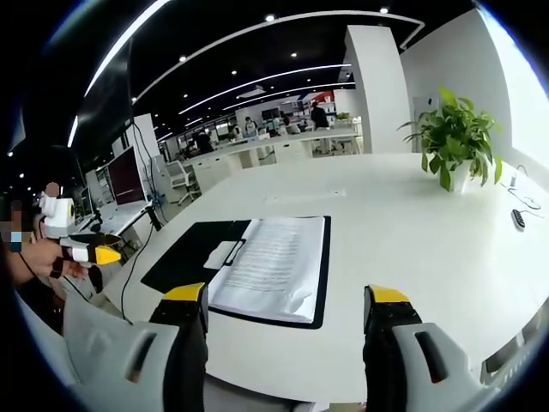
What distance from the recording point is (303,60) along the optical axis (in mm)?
3649

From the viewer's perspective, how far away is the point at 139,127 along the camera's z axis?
10.131 ft

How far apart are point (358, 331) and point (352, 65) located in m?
3.41

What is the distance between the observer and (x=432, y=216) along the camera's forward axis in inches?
14.46

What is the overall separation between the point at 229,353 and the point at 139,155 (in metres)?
4.64

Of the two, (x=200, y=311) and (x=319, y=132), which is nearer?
(x=200, y=311)

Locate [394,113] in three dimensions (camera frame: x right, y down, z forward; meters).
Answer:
(1.684, -1.442, 2.054)

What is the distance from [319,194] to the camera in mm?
632

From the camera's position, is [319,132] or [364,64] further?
[319,132]

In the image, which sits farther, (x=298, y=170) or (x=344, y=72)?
(x=344, y=72)

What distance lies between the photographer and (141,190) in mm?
543

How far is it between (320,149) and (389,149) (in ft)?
7.25

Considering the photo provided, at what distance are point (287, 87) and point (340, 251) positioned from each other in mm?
6585

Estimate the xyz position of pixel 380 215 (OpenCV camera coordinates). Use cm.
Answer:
(26.6, 1.4, 43.8)

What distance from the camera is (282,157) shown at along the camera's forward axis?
2.50 meters

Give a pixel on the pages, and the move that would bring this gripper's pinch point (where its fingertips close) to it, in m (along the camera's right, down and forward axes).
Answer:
(270, 262), offset (-0.027, 0.046, 0.237)

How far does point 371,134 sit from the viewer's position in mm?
2320

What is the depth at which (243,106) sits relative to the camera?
5.34m
